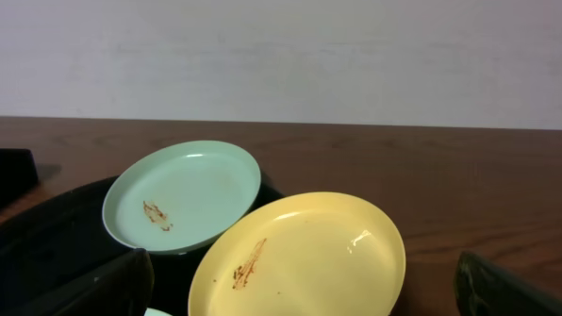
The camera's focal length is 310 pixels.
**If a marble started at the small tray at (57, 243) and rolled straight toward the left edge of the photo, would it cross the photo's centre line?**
no

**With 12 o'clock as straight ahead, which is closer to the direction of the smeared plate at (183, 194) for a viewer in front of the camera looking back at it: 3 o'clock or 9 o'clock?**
3 o'clock

